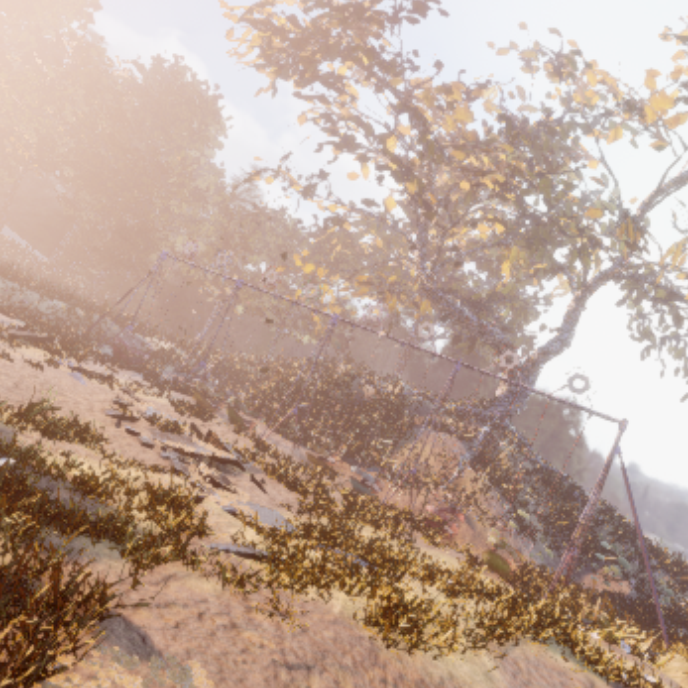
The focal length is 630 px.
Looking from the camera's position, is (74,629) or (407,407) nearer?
(74,629)

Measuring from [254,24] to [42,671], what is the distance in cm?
3864

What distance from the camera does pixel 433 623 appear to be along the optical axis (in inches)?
426

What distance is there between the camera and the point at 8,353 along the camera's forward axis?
17.3m

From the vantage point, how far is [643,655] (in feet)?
51.2

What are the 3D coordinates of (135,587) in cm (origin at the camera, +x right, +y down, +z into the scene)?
(-261, 300, 779)

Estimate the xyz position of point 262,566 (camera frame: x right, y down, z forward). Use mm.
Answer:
(-1418, 3693, 10728)

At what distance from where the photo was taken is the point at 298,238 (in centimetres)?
7002

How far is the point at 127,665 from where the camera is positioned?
20.0 feet

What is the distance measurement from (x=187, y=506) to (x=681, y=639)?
21228 millimetres

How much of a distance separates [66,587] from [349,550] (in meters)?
8.66

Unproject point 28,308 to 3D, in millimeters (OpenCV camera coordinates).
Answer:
(-18334, -2120, 35223)

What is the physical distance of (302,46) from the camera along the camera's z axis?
3788 centimetres

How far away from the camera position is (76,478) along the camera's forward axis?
10.6 m

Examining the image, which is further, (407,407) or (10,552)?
(407,407)

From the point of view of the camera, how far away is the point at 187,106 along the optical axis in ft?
226

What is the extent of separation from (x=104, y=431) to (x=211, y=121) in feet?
203

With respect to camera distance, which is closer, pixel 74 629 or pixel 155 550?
pixel 74 629

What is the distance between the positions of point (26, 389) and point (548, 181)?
84.6 ft

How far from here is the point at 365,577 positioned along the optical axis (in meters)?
12.1

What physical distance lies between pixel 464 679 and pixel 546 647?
3.78 metres

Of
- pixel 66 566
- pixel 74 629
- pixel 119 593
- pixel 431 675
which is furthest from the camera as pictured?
pixel 431 675

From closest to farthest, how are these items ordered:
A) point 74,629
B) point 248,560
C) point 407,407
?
point 74,629 < point 248,560 < point 407,407
